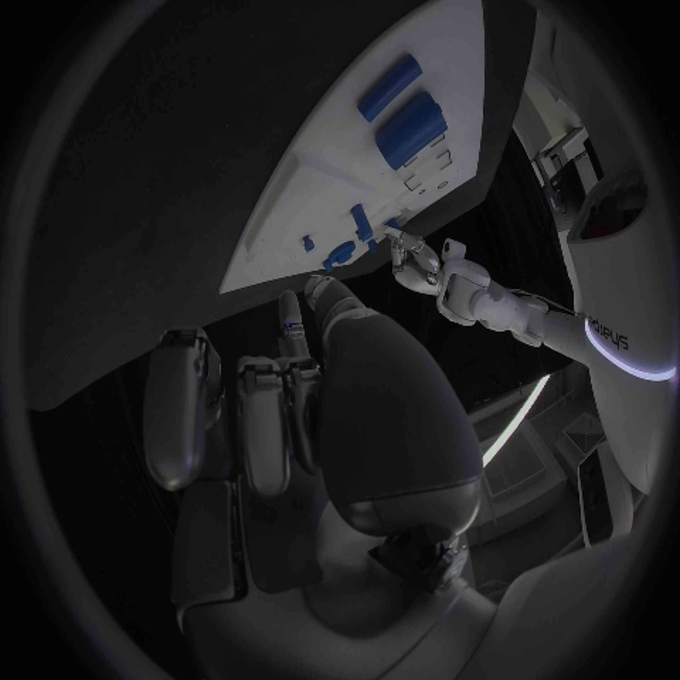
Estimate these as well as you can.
Q: Where along the depth axis is the surface at <241, 228>, counting from the camera (inches)? Round it. Number only.
A: 7
Q: How far into the scene is the surface at <301, 211>, counting from the camera (inches)? Round it. Number only.
A: 7
Q: Find the real distance, not the image one, between the surface at <425, 190> and the surface at <503, 357>. Measure in inches. Round it. Number only.
A: 49
Q: In three-dimensional space, how far apart are the surface at <268, 284> and the surface at <301, 211> (inches)? Round it. Number only.
A: 8
Q: The surface at <268, 284> and the surface at <503, 357>: which of them is farther from the lens?
A: surface at <503, 357>
Q: Camera-to-surface at <425, 190> range (inches)? Round it. Number only.
A: 11
Q: the depth at the surface at <316, 176> (inches)? Round it. Number only.
A: 6
Q: What's the range from the camera to the surface at <247, 156> (inches)? Round it. Number only.
A: 5
